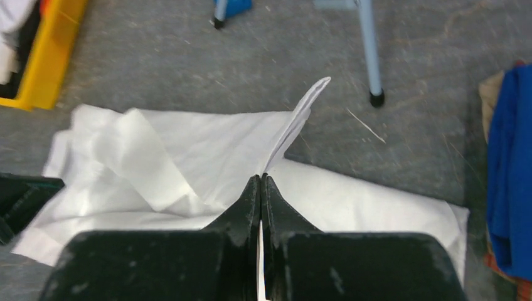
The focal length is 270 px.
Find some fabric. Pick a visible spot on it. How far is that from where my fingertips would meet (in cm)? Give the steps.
Where the fingertips would meet: at (261, 182), depth ≈ 15.0 cm
Fabric: at (509, 219), depth ≈ 27.0 cm
Forward = object depth - fingertip depth = 27.0 - 15.0 = 12.0 cm
Right of the fingertips ≈ 24.7 cm
Down from the fingertips ≈ 5.2 cm
Total distance = √(forward² + right² + down²) = √(12.0² + 24.7² + 5.2²) = 27.9 cm
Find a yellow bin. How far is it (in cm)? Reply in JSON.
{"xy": [39, 89], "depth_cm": 46.8}
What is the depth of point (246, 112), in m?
0.422
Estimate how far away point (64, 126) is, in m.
0.490
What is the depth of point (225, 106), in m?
0.431
